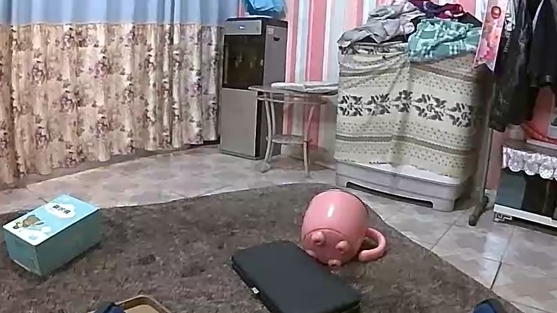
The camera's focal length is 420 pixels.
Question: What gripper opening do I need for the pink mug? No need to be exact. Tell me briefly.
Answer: About 79 millimeters.

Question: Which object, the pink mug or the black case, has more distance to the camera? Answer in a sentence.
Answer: The pink mug is farther.

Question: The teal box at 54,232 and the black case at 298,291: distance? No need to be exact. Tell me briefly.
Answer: Looks like 275 millimeters.

